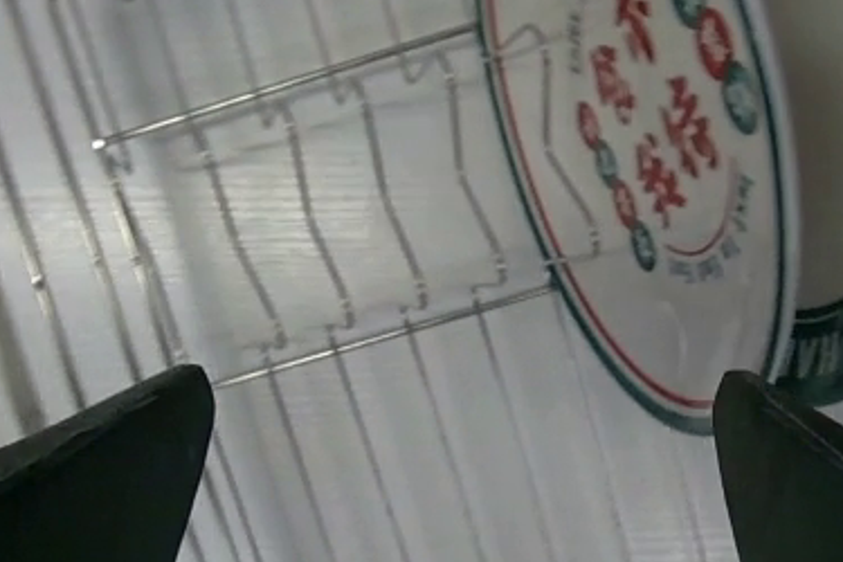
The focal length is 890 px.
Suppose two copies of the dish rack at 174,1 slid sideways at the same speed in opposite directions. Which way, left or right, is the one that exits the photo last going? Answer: right
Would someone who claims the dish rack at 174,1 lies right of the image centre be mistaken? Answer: yes
